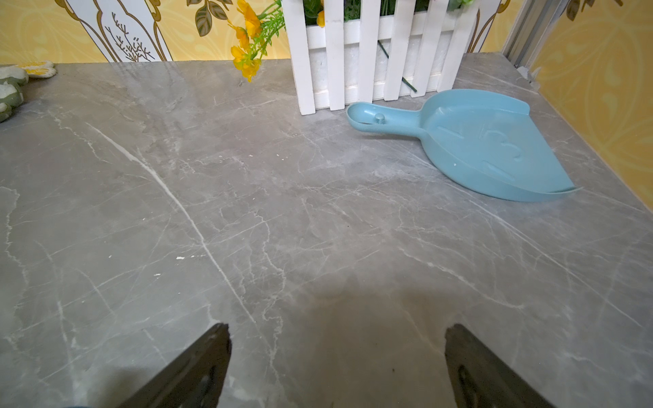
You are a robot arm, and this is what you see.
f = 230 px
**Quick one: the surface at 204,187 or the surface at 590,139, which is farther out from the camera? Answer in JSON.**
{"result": "surface at 590,139"}

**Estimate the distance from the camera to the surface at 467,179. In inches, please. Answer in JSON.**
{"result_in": 7.9}

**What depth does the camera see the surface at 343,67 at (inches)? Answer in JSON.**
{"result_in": 10.1}

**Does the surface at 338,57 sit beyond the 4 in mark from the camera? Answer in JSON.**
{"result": true}

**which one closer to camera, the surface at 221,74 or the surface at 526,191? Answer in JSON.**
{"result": "surface at 526,191"}

